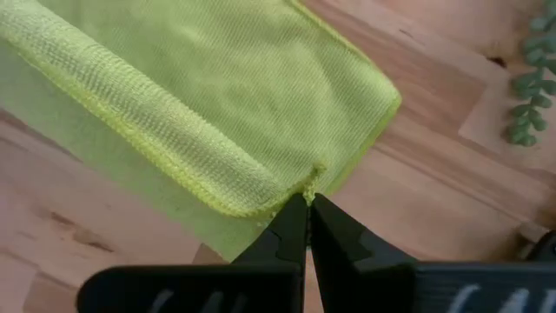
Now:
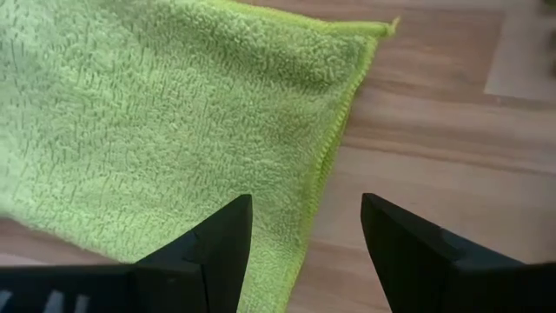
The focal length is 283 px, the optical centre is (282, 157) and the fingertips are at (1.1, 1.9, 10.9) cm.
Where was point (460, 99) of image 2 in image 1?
[442, 132]
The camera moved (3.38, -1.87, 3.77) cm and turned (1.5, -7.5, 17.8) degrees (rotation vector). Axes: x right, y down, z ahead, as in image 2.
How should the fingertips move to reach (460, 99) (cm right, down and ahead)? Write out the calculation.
Same point in image 1: (442, 132)
Lens distortion: small
Without the rotation = (442, 132) rotated by (-1.5, 7.5, -17.8) degrees = (478, 80)
Disparity in y = 80 - 99 = -19 px
Pixels from centre = 80 - 157 = -77 px
Depth = (focal length * move down - pixels from centre * move ahead) / disparity = (283 * (-1.87) - (-77) * 3.77) / (-19) = (-529.21 - (-290.29)) / (-19) = -238.92 / (-19) = 12.6 cm
Right of the camera ≈ 8.1 cm
Down from the camera ≈ -2.6 cm
Offset = (right, down, depth) - fingertips = (8.1, -2.6, 12.6) - (1.1, 1.9, 10.9) = (7.0, -4.5, 1.7) cm
Between the fingers? no
